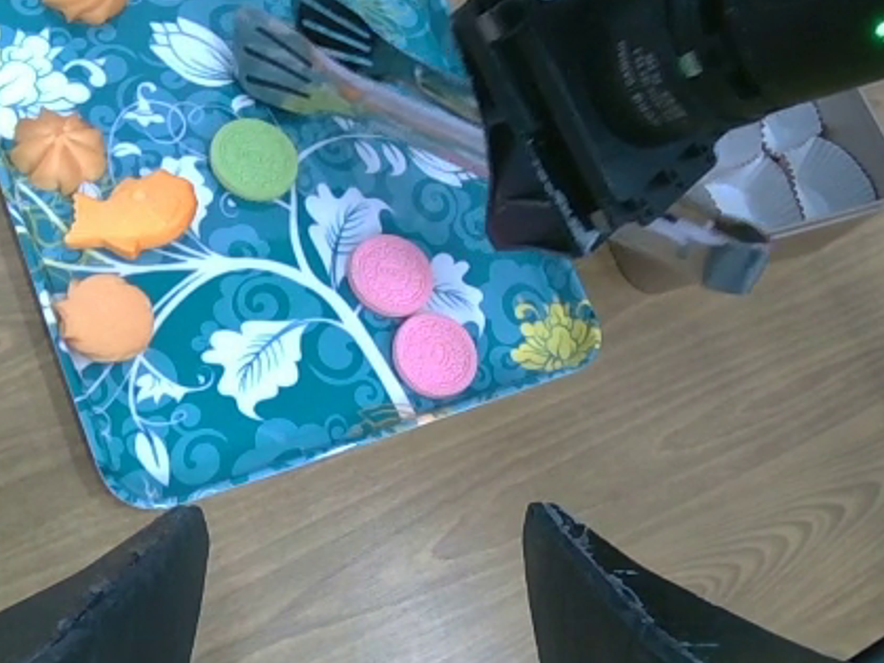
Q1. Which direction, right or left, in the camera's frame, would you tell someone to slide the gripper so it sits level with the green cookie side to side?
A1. left

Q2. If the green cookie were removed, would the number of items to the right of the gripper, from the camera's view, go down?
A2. no

